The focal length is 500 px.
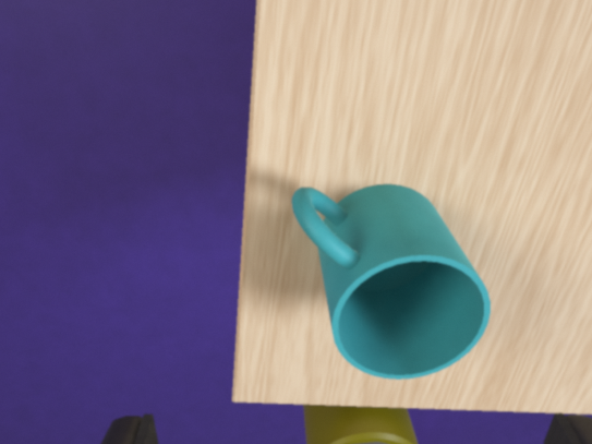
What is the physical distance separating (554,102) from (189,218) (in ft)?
3.431

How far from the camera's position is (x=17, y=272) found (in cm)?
128.0

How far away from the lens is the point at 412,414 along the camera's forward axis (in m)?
1.619

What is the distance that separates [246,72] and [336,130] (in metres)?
0.856

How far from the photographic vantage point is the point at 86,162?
114.8 centimetres

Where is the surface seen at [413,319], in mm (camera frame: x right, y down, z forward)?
(69, 57, 288)

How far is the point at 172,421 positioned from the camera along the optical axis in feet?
5.177

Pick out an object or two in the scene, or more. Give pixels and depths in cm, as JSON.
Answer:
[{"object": "mug", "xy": [399, 299], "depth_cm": 30.7}]

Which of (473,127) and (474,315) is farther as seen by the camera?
(473,127)

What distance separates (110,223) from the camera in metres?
1.226

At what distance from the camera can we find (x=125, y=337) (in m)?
1.402

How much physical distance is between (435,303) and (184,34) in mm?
913

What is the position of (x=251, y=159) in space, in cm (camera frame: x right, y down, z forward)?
(-2.5, -3.4, 27.5)

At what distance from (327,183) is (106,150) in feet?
3.197

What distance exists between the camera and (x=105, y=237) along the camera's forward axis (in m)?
1.244

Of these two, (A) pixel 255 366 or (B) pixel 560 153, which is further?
(A) pixel 255 366

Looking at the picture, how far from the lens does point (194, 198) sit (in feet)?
3.956
